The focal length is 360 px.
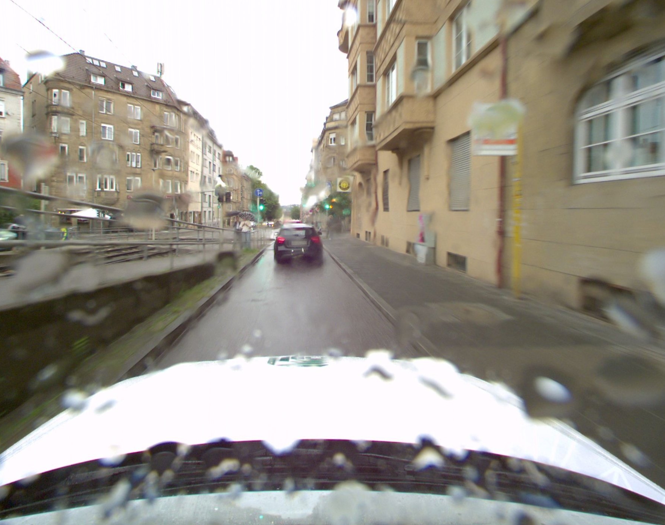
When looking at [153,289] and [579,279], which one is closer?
[153,289]

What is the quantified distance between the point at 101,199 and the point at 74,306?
4966 centimetres

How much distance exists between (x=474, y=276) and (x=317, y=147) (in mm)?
63896

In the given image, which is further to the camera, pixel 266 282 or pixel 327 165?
pixel 327 165

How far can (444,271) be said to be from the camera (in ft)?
34.3

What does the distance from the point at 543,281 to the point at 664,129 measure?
112 inches

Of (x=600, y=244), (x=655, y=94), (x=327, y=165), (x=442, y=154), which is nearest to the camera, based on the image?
(x=655, y=94)

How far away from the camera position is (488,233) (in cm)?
844

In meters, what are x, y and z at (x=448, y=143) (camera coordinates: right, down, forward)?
(3.24, -3.36, 10.39)

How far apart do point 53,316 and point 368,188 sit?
2024 centimetres

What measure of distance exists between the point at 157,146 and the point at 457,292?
5227 centimetres

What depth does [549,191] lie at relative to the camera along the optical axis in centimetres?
641

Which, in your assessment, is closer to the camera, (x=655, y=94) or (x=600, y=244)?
(x=655, y=94)

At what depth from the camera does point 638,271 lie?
16.4 feet

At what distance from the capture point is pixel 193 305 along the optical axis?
5932mm

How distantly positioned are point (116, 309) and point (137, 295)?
698 millimetres

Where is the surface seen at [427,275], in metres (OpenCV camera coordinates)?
(2.35, 0.27, 9.66)

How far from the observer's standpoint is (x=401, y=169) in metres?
14.8

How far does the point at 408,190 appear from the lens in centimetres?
1421

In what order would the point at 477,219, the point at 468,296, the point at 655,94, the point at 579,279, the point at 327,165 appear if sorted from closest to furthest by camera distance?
the point at 655,94 < the point at 579,279 < the point at 468,296 < the point at 477,219 < the point at 327,165

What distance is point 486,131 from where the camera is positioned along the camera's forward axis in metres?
6.57

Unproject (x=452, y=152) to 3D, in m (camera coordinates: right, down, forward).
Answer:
(3.29, -3.06, 10.23)

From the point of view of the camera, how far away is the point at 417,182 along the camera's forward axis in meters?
13.2
